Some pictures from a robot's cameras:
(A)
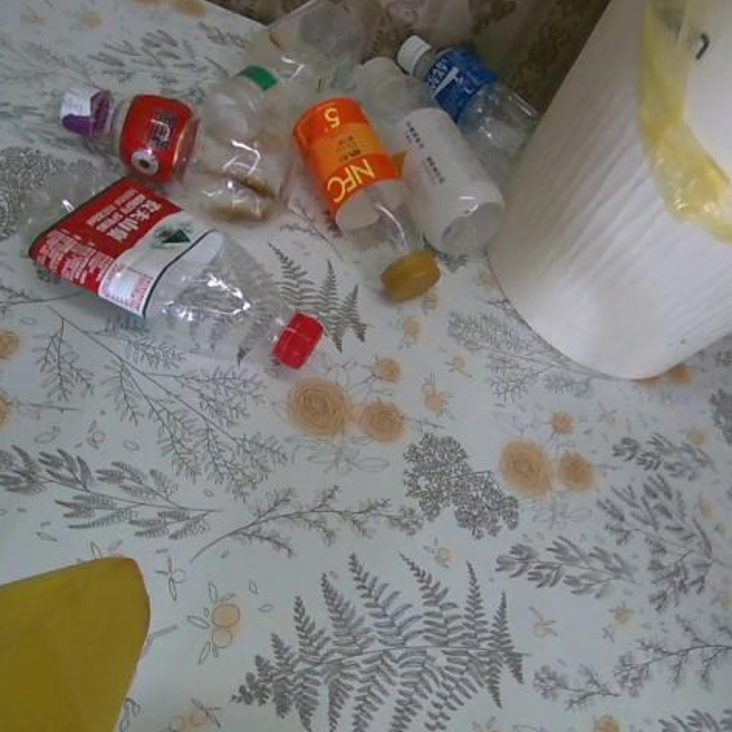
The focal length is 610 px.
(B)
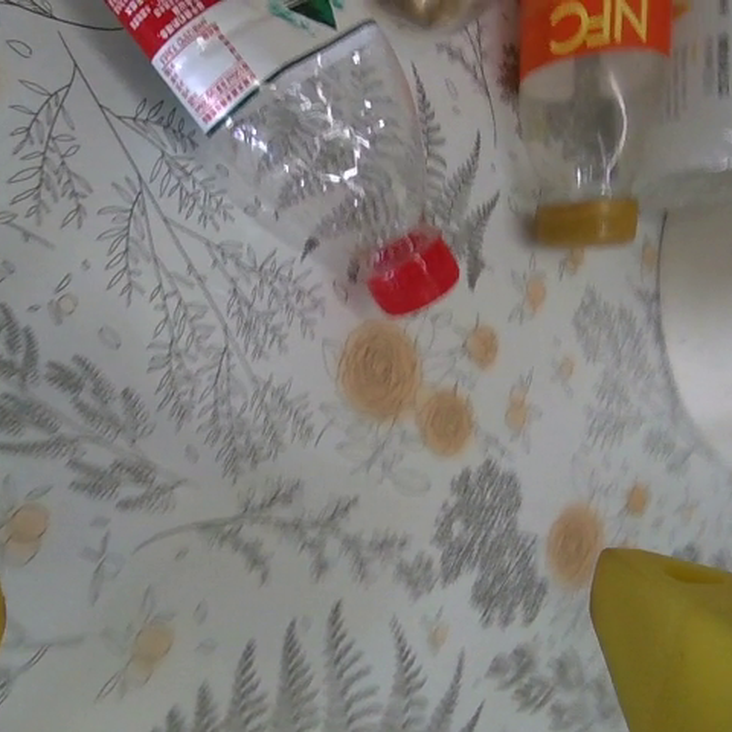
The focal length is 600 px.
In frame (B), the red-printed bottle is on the right.
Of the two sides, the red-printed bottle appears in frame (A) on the left.
